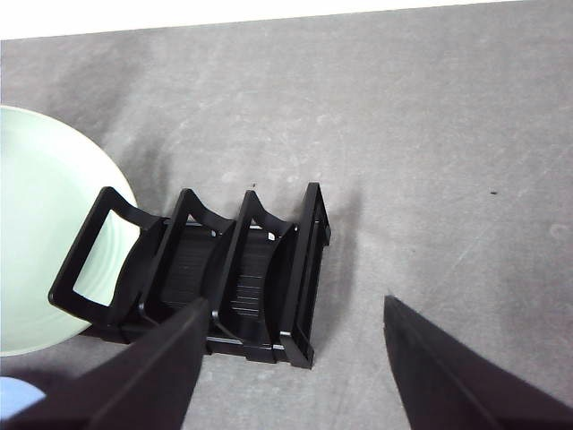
Of the two, the surface at <370, 121> and the green plate at <44, 242>, the one nearest the camera is the green plate at <44, 242>.
Relative to the camera, the surface at <192, 166> sits at a depth of 45 cm.
The distance between the lens and the surface at <185, 344> is 10 cm.
